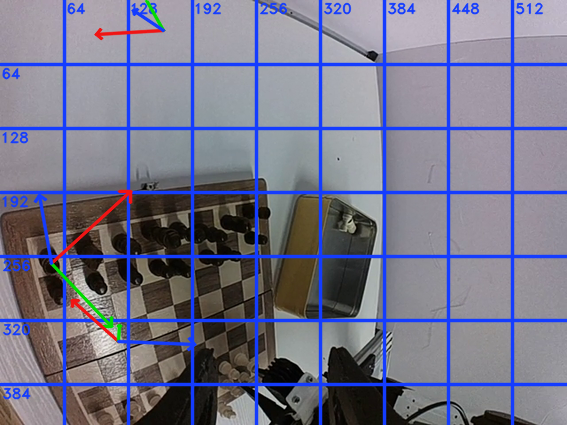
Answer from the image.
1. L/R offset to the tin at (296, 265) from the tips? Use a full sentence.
The off-center distance of the tin at (296, 265) from the gripper centerline is 3 centimetres right.
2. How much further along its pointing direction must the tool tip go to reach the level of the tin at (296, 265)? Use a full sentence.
Measured along the approach axis, the fingertips are short of the tin at (296, 265) by 28 centimetres.
